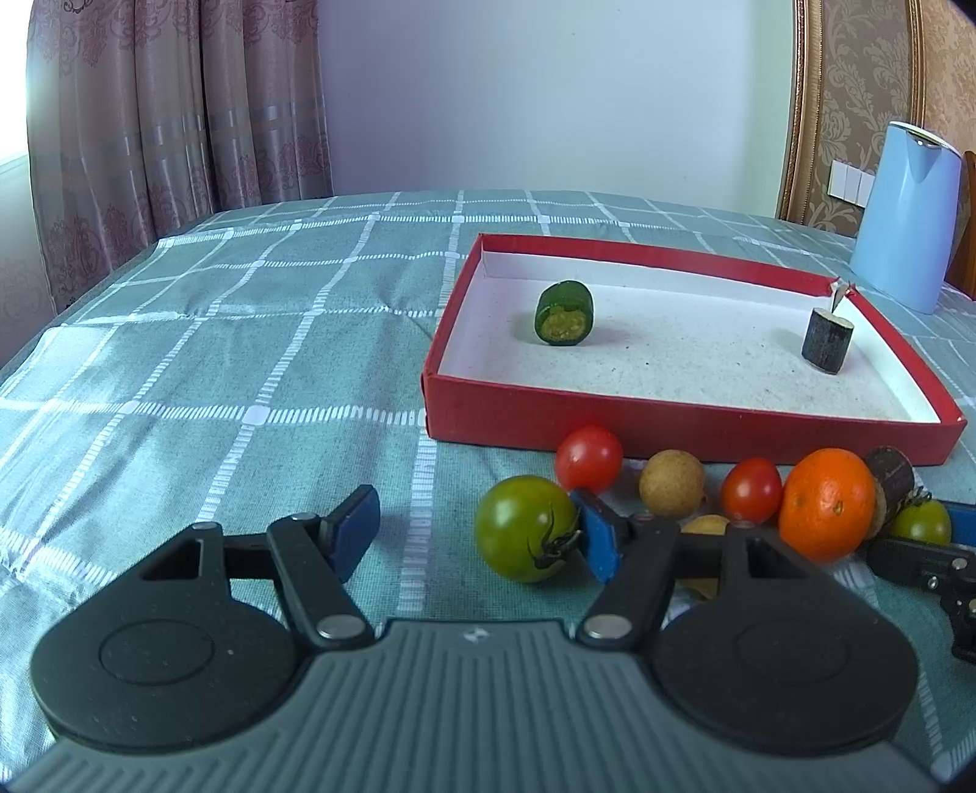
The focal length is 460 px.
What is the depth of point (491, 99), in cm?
97.7
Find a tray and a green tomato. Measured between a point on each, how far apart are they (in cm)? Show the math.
Tray: at (689, 359), depth ~ 24.7 cm
Green tomato: at (526, 532), depth ~ 12.5 cm
Difference in the image plane ~ 12.5 cm
Depth difference = 24.7 - 12.5 = 12.2 cm
Total distance = sqrt(difference in the image plane**2 + depth difference**2) = sqrt(12.5**2 + 12.2**2) = 17.5 cm
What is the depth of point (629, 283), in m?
0.32
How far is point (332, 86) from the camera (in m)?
1.03
